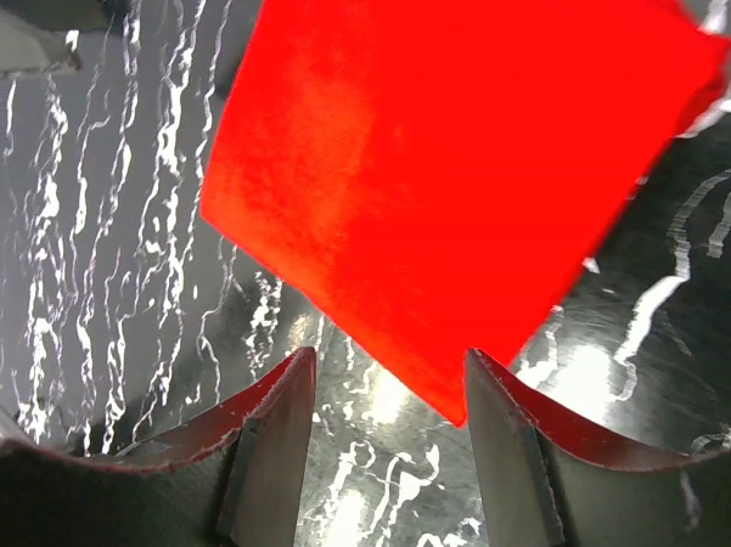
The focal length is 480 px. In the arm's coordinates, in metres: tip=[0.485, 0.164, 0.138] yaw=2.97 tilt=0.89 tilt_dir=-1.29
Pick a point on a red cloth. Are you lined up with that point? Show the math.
Red cloth: at (426, 161)
Going straight down, the gripper lands at: (487, 318)
Error right in the image ≈ -0.029 m
Error up in the image ≈ 0.078 m
Image right, in the arm's axes = (cos(yaw), sin(yaw)) = (cos(2.97), sin(2.97)) = (-0.985, 0.171)
Image up, in the arm's axes = (-sin(yaw), cos(yaw)) = (-0.171, -0.985)
Move = error right × image right + error up × image up = -0.029 × (-0.985, 0.171) + 0.078 × (-0.171, -0.985) = (0.015, -0.082) m
Goal = tip + move = (0.485, 0.164) + (0.015, -0.082) = (0.500, 0.082) m
Length of the move = √(0.015² + (-0.082)²) = 0.083 m
Lined up (within 0.02 m)? 0.083 ≥ 0.02, so no
